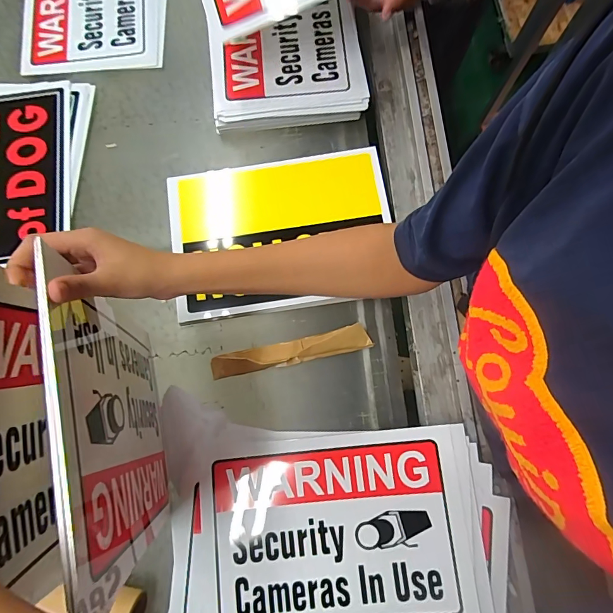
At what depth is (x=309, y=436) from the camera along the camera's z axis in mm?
567

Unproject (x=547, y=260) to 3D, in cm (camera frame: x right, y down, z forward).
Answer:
(14.3, -2.7, 22.9)

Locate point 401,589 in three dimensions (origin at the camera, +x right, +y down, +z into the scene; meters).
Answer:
(0.126, 0.370, 0.513)

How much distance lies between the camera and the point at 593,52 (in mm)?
211

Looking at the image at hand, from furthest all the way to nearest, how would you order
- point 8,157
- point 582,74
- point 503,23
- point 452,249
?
point 503,23 → point 8,157 → point 452,249 → point 582,74

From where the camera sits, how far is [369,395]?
0.600m

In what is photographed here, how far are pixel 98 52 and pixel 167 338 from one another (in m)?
0.580

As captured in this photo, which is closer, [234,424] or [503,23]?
[234,424]

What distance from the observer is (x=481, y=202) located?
29.4 centimetres

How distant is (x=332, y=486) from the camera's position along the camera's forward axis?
0.547 m

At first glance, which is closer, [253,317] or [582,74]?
[582,74]

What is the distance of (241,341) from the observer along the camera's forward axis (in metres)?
0.627

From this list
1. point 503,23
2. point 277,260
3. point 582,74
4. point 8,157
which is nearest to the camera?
point 582,74

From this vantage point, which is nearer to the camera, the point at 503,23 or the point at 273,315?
the point at 273,315

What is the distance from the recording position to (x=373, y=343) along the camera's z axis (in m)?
0.610

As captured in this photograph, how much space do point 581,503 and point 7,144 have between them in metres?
0.930

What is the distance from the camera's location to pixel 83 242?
35.3 cm

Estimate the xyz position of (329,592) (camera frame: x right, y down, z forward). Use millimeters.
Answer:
(32, 379, 523)

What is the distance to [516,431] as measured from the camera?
0.252 meters

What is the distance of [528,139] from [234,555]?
0.586 metres

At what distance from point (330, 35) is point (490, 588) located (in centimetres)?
89.4

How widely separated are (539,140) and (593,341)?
0.132 m

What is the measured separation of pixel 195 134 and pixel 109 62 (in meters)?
0.237
